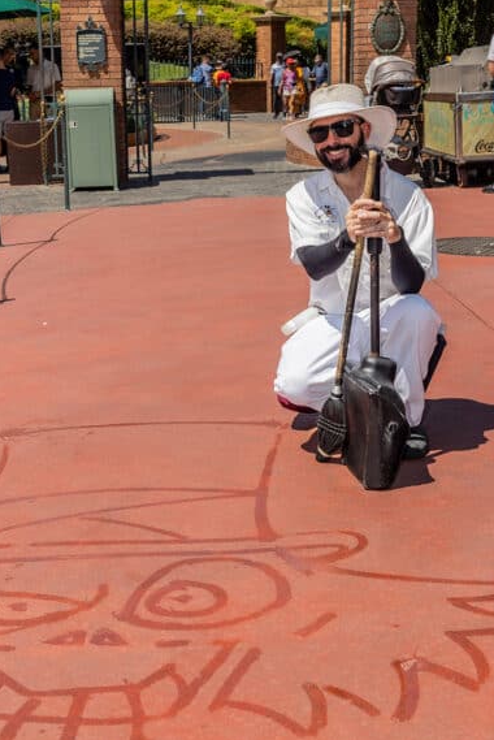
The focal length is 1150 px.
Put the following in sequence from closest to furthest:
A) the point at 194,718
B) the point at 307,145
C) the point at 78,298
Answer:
the point at 194,718
the point at 307,145
the point at 78,298

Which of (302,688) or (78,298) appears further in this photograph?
(78,298)

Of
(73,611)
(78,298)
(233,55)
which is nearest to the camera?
(73,611)

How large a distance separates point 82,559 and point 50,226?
7.51 meters

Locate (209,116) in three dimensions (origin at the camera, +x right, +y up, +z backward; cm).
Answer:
(-105, 729, -3249)

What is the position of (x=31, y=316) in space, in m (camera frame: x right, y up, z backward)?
(-1.32, 0.33, -6.99)

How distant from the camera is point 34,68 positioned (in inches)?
630

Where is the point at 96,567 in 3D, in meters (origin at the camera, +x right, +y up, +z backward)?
(-0.45, -0.59, -3.50)

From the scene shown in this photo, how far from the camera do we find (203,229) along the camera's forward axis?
10.2 m

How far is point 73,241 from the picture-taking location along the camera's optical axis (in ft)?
32.1

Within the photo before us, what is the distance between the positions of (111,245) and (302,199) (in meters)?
5.40

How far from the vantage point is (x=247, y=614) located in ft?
10.5

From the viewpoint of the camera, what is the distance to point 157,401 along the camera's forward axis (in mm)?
5216

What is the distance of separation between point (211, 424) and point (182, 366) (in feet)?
3.17

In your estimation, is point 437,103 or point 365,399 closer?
point 365,399

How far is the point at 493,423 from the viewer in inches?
187

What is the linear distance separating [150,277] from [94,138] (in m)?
5.79

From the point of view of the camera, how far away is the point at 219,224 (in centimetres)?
1045

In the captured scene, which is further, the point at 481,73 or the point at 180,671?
the point at 481,73

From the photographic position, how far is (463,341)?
600cm

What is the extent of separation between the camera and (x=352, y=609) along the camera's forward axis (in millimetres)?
3212

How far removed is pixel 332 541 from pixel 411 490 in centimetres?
52

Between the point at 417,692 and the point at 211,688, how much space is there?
0.49 meters
